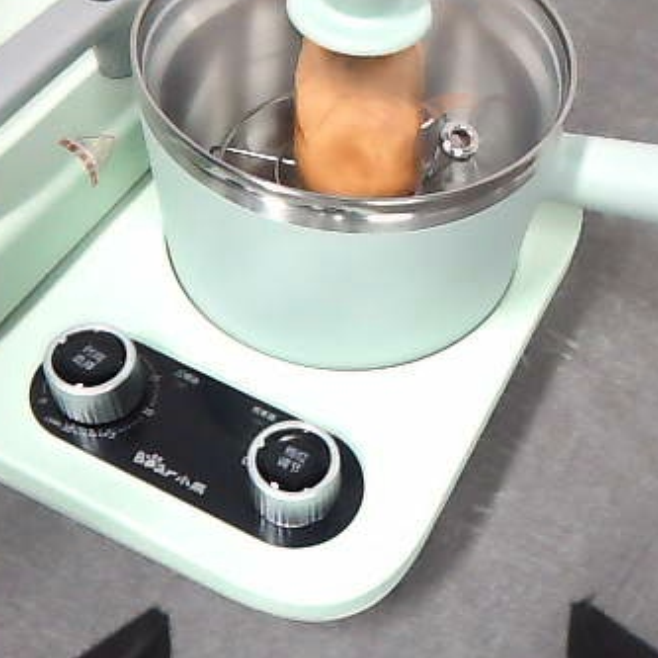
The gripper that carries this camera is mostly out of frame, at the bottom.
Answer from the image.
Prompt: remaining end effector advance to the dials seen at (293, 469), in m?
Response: 0.181

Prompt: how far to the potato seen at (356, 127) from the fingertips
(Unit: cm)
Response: 24.1

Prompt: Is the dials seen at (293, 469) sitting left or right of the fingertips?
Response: left

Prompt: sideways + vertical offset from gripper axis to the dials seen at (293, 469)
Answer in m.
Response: left: 0.027 and down: 0.056

